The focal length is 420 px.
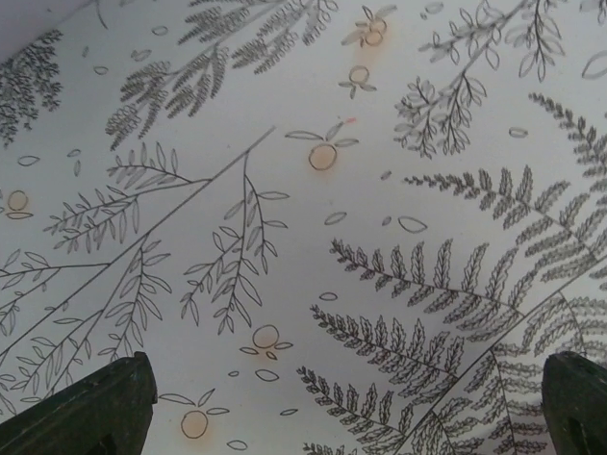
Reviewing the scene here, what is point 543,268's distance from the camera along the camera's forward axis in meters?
0.108

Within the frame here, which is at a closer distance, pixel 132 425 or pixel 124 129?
pixel 132 425

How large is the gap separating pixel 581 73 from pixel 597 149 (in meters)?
0.023

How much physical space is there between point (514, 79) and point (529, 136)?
0.057ft

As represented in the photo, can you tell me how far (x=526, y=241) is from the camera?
11.0 centimetres

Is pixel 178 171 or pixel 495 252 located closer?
pixel 495 252

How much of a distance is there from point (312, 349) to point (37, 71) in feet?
0.449

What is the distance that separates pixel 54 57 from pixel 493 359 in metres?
0.175

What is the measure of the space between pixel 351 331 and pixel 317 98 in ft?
0.233

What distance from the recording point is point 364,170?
12.3cm

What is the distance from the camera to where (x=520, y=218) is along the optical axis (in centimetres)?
11.1

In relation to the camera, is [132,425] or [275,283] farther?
[275,283]

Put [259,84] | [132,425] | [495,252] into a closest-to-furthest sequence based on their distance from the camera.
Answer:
[132,425] → [495,252] → [259,84]

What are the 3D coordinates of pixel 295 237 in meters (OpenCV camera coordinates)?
(-0.002, 0.003, 0.125)

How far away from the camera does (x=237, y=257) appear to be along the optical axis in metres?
0.129

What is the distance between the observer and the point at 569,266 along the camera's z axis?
107 mm

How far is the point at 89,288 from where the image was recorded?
140mm

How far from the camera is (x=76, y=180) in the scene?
0.145 m

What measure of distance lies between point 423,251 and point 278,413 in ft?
0.205

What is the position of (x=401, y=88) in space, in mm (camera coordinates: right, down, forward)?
(30, -42, 123)

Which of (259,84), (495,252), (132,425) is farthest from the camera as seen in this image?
(259,84)

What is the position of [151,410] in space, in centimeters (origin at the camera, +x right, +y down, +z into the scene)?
(-3.4, 4.2, 9.7)

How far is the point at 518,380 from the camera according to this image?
0.107 meters
